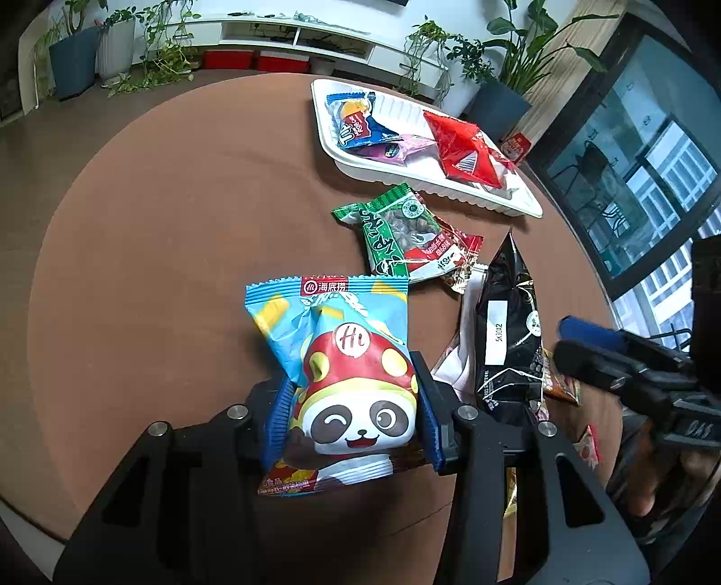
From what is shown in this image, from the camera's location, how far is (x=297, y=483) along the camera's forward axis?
7.2 cm

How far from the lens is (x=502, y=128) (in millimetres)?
1574

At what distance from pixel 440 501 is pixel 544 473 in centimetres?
8.5

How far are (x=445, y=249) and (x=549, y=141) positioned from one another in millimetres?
2471

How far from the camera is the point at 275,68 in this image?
1.279m

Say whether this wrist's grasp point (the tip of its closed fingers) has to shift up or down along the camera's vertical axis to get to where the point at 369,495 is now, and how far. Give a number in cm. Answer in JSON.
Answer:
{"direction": "down", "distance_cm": 5.7}

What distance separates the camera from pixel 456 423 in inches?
2.80

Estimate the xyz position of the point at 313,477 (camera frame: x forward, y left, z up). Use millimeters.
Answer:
(72, 12, -59)

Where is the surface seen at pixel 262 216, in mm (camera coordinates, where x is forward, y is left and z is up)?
(157, 55, 43)

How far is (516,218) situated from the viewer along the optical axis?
0.273m

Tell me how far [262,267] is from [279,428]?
88mm

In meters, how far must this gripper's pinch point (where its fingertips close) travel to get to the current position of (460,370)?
0.062

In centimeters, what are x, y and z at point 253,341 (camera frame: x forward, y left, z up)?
(11.9, 4.6, -2.4)

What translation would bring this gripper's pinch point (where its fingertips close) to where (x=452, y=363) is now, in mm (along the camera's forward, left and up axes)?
(14, -55, -7)

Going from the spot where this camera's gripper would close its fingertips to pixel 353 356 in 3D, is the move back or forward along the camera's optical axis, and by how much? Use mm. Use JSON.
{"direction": "back", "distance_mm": 45}

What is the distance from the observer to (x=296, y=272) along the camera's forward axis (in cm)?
14.6

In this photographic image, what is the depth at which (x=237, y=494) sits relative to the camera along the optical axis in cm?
4.3

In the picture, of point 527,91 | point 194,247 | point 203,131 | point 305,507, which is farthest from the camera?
point 527,91

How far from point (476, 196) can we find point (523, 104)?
1.991 meters

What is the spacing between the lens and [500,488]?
4.3cm

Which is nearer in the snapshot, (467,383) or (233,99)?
(467,383)

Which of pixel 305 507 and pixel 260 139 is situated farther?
pixel 260 139

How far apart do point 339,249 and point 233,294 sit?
0.220ft

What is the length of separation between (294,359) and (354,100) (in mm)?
241

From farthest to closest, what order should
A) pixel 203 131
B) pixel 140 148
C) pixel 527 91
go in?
1. pixel 527 91
2. pixel 203 131
3. pixel 140 148

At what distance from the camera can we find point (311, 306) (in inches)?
4.08
